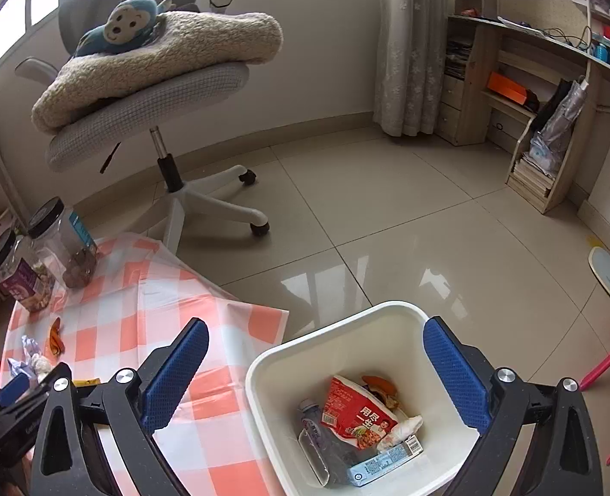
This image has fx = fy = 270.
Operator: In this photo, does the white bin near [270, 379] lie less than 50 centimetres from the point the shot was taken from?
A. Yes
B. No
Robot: A
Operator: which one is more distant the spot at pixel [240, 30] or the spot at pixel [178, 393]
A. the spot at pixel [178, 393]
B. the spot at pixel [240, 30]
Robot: B
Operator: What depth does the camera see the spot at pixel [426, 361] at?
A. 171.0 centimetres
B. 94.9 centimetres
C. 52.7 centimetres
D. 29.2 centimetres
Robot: D
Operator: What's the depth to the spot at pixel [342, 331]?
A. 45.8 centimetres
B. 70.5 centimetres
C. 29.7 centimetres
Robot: C
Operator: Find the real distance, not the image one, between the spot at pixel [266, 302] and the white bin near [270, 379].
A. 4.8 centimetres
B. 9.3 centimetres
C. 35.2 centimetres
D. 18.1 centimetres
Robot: C
